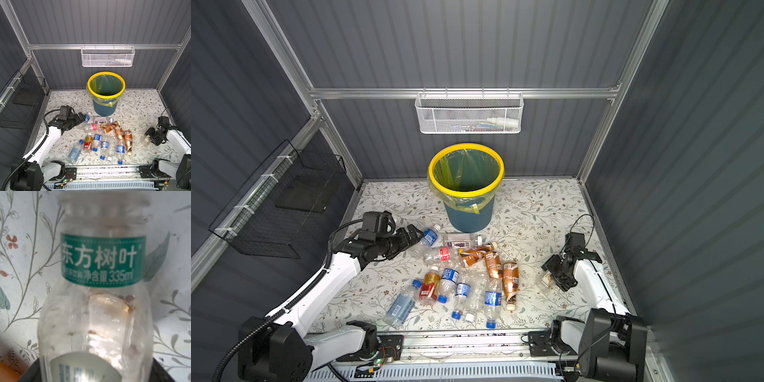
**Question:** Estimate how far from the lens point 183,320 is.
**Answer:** Looking through the camera, point 183,320 is about 102 mm away.

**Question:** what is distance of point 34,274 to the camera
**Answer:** The distance between the lens and point 34,274 is 126 mm.

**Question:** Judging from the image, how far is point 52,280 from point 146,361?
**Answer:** The estimated distance from point 146,361 to point 52,280 is 89 mm.

